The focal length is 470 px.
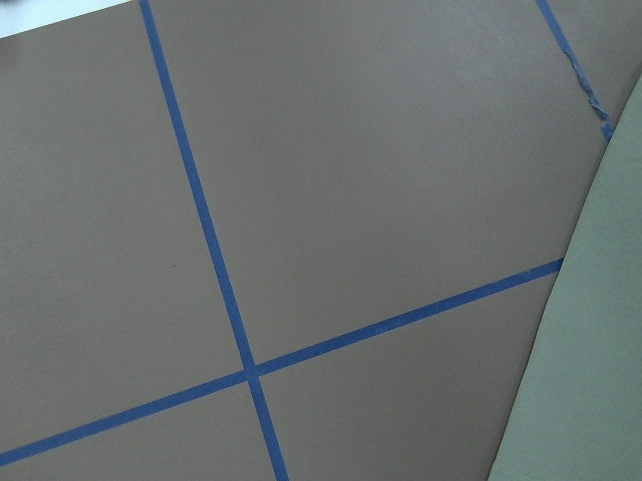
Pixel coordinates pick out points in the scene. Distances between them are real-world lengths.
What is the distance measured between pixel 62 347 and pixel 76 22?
0.329 meters

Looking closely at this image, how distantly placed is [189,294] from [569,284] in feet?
1.132

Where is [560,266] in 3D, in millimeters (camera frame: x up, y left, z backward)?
(-21, -220, -430)

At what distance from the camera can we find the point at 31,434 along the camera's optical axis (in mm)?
392

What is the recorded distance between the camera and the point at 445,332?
415 mm

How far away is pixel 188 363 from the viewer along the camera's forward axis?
16.01 inches

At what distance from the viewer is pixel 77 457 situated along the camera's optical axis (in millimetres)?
390

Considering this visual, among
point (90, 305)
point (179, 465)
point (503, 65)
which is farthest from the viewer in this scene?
point (503, 65)

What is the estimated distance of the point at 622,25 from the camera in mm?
486

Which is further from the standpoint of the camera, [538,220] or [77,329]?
[538,220]

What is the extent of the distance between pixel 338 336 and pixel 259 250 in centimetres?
10.6

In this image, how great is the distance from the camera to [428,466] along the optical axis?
391 mm

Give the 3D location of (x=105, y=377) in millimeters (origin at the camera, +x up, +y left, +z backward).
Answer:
(-116, 187, -403)

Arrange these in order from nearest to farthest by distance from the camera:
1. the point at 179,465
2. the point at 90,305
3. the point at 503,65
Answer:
the point at 179,465 < the point at 90,305 < the point at 503,65

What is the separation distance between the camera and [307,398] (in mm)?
402

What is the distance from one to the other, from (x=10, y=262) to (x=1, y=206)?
55 mm

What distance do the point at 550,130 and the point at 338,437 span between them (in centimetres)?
35.3

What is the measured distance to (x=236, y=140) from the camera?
45.3 cm

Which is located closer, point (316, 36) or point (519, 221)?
point (519, 221)

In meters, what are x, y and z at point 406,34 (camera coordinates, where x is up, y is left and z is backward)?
(0.215, -0.088, -0.481)

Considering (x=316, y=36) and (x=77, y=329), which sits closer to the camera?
(x=77, y=329)

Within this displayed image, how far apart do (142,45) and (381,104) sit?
9.83 inches

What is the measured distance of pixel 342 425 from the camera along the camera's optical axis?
397 millimetres
